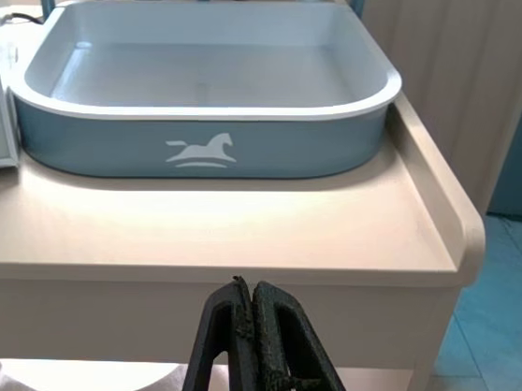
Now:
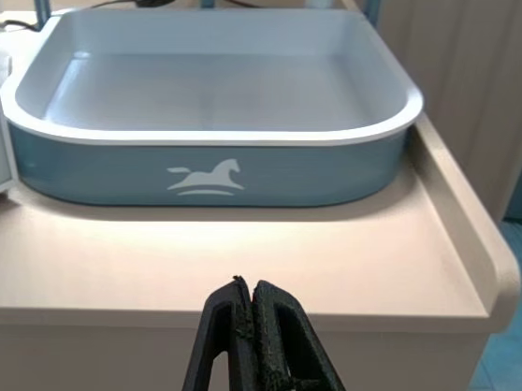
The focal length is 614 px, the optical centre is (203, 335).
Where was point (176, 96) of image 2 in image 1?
[173, 82]
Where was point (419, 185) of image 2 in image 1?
[398, 159]
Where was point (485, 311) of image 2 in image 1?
[454, 266]
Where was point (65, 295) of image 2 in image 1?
[72, 253]
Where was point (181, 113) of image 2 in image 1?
[178, 97]
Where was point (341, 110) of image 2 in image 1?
[327, 90]
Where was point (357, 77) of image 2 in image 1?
[344, 64]
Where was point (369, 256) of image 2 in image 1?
[350, 221]
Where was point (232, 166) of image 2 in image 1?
[225, 140]
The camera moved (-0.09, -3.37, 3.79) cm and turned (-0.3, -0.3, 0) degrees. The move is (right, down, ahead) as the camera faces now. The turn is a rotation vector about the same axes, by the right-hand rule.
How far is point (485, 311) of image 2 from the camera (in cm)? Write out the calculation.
In image 1: (454, 266)
Lens distortion: small
With the camera's turn undone = (454, 266) rotated by (0.3, 0.3, 0) degrees = (458, 263)
Parallax in y = 263 - 311 = -48 px
Pixels from centre = 263 - 335 = -72 px
Depth = (focal length * move down - pixels from centre * move ahead) / parallax = (614 * (-3.37) - (-72) * 3.79) / (-48) = (-2069.18 - (-272.88)) / (-48) = -1796.3 / (-48) = 37.4 cm
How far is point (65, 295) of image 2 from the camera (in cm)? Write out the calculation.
In image 1: (72, 253)
Lens distortion: small
With the camera's turn undone = (72, 253) rotated by (0.3, 0.3, 0) degrees = (75, 250)
Parallax in y = 250 - 295 = -45 px
Pixels from centre = 250 - 335 = -85 px
Depth = (focal length * move down - pixels from centre * move ahead) / parallax = (614 * (-3.37) - (-85) * 3.79) / (-45) = (-2069.18 - (-322.15)) / (-45) = -1747.03 / (-45) = 38.8 cm
